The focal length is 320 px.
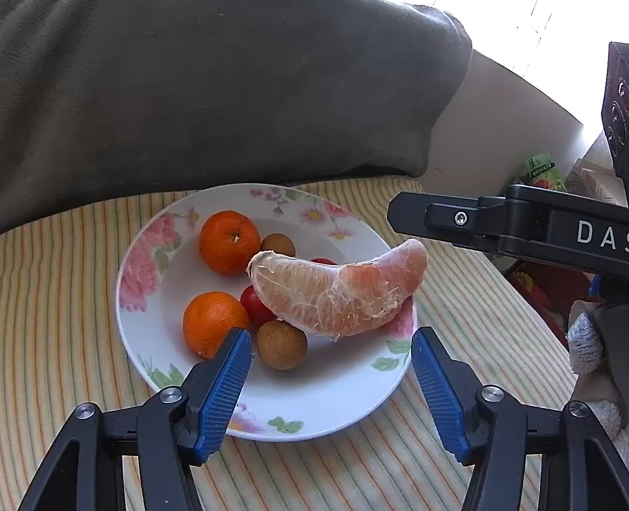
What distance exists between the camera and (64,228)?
179 millimetres

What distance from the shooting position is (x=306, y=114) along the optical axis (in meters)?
0.238

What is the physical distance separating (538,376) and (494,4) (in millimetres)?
1610

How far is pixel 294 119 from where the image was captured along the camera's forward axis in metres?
0.237

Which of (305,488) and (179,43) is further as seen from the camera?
(179,43)

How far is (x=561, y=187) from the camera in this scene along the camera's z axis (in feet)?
1.558

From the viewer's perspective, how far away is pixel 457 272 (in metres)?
0.262

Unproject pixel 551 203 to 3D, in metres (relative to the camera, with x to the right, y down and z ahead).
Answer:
(0.067, -0.015, 0.070)

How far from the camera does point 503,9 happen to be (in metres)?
0.964

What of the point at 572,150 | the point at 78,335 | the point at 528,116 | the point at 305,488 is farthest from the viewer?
the point at 572,150

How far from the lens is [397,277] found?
0.176 meters

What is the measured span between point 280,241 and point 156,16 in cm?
17.3

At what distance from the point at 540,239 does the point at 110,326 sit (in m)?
0.214

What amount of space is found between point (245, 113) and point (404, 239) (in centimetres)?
17.3

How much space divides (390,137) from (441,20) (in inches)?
5.44

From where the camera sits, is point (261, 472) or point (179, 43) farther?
point (179, 43)

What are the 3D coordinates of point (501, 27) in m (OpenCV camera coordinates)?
(0.923, -1.151, 1.055)

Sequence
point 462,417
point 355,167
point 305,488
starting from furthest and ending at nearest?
point 355,167, point 305,488, point 462,417

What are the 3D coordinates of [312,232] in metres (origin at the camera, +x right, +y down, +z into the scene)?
(-0.001, -0.017, 0.231)

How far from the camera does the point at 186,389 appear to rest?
7.9cm

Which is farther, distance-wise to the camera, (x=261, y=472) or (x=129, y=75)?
(x=129, y=75)

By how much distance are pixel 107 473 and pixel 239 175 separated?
9.37 inches

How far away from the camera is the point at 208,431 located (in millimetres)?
70
